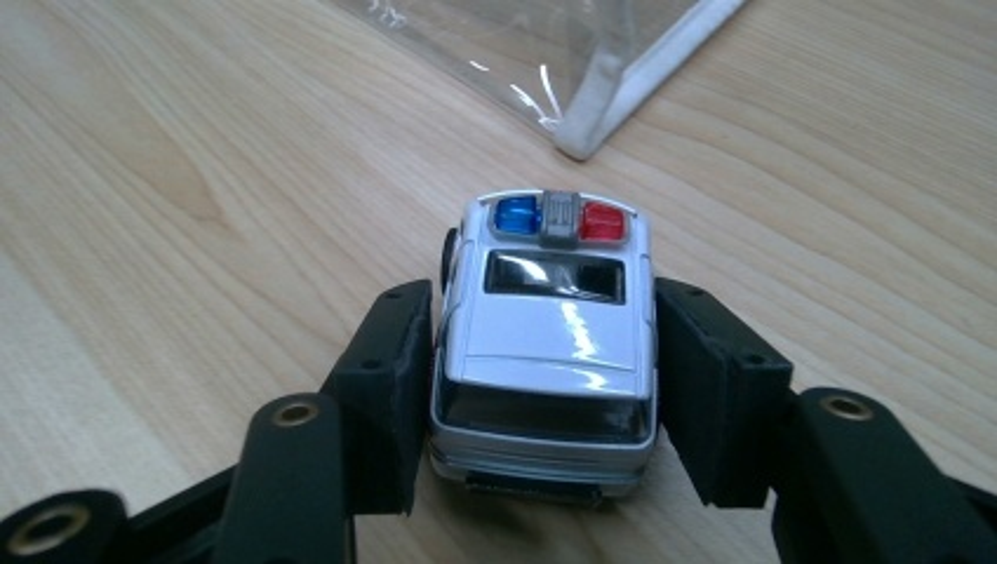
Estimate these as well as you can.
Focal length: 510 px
Question: How long is the toy police car at (544, 381), measured along its longest visible side? Use mm. Roughly is fine.
Answer: 49 millimetres

Question: width of the toy police car at (544, 381)? Use mm. Roughly is fine.
Answer: 33 millimetres

Question: what depth is the toy police car at (544, 381) at
Use mm. Roughly is fine.
Answer: 73 millimetres

